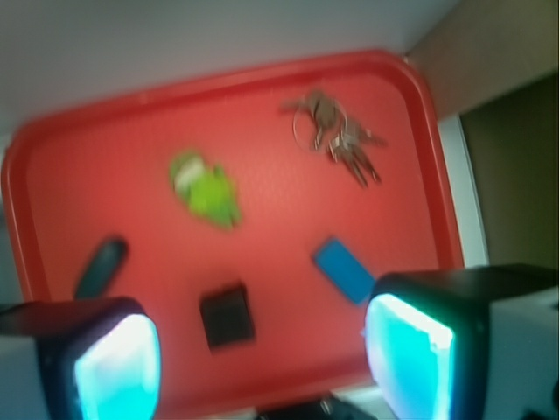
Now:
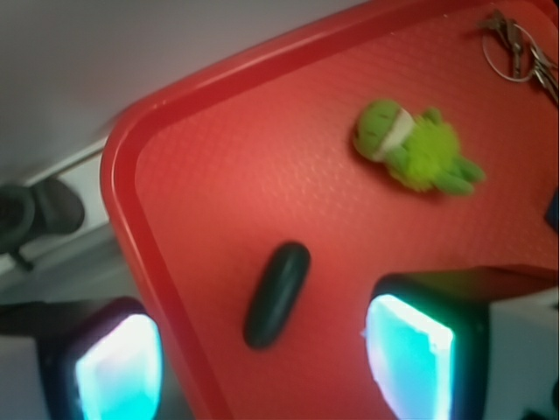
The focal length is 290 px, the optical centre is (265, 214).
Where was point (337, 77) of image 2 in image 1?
[175, 127]
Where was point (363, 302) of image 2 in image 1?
[163, 288]
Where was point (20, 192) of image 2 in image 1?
out of view
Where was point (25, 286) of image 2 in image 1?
out of view
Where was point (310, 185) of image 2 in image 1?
[140, 199]
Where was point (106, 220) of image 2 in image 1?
out of view
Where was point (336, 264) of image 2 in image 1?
[148, 258]
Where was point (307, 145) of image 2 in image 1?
[144, 171]
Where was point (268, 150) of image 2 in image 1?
[116, 169]
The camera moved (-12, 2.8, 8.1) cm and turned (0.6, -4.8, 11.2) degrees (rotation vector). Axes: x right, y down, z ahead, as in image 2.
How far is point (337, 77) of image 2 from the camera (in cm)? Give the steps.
In image 1: (175, 127)
Lens distortion: small
Corrected for the turn = (175, 127) rotated by (-0.6, 4.8, -11.2) degrees = (187, 149)
Disparity in x = 187 - 337 = -150 px
Pixels from centre = 187 - 265 = -78 px
Depth = (focal length × move right - pixels from centre × move ahead) / disparity = (290 × (-12) - (-78) × 8.1) / (-150) = (-3480 - (-631.8)) / (-150) = -2848.2 / (-150) = 19.0 cm
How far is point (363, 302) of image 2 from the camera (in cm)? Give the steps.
In image 1: (163, 288)
Lens distortion: small
Corrected for the turn = (163, 288) rotated by (-0.6, 4.8, -11.2) degrees = (205, 305)
Disparity in x = 205 - 363 = -158 px
Pixels from centre = 205 - 265 = -60 px
Depth = (focal length × move right - pixels from centre × move ahead) / disparity = (290 × (-12) - (-60) × 8.1) / (-158) = (-3480 - (-486)) / (-158) = -2994 / (-158) = 18.9 cm
